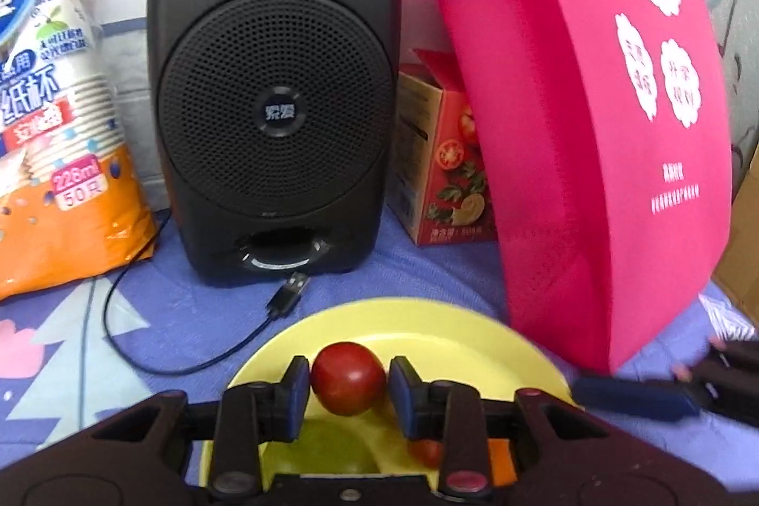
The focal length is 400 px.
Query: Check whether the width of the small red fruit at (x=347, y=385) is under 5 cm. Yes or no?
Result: Yes
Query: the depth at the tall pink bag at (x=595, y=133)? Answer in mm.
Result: 139 mm
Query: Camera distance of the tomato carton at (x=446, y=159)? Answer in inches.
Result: 9.4 in
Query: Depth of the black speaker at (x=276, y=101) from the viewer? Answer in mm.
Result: 172 mm
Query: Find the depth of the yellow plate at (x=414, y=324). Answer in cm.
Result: 21.1 cm
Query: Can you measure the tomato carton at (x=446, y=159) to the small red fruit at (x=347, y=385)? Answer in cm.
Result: 16.1 cm
